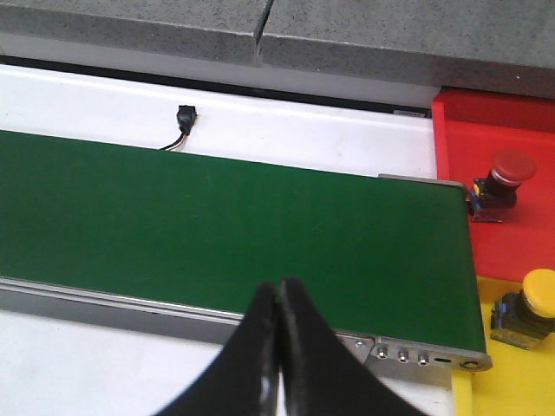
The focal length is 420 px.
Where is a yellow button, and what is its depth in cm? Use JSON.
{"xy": [538, 285], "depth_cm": 31.1}
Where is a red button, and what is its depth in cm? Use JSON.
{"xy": [513, 165], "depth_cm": 37.7}
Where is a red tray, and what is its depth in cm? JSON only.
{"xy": [477, 125], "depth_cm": 51.1}
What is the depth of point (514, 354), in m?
0.350
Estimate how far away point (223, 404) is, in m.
0.063
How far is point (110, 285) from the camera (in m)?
0.314
